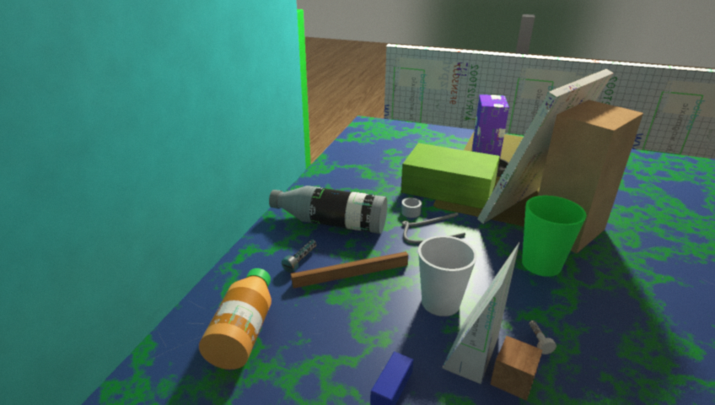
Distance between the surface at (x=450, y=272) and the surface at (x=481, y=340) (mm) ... 89 millimetres
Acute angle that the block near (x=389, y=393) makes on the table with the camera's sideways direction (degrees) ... 62°
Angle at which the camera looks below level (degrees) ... 31°
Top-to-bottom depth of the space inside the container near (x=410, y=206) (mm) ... 15 millimetres
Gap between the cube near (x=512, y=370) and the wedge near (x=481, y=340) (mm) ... 9 millimetres
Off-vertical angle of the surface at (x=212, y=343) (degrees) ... 0°
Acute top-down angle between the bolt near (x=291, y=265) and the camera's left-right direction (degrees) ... 60°
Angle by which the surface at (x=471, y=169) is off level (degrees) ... 0°
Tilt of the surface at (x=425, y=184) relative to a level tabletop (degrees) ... 90°
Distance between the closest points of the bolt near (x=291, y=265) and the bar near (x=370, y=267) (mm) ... 17 millimetres
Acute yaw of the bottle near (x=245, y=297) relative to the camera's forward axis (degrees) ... 7°
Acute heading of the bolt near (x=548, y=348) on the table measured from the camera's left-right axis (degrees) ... 82°
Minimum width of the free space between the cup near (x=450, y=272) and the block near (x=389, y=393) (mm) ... 91 millimetres
